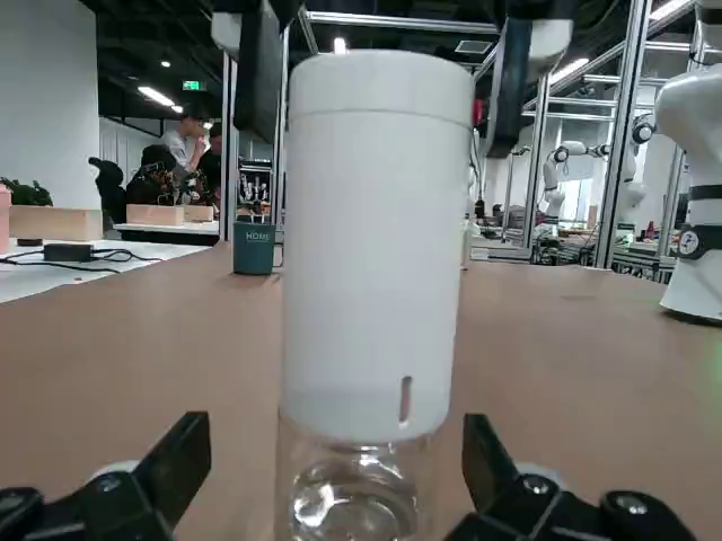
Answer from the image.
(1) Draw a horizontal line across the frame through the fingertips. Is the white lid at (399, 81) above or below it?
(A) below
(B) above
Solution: (B) above
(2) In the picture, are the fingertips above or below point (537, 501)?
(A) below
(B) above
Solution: (B) above
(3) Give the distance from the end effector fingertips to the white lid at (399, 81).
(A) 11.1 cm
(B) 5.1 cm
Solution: (A) 11.1 cm
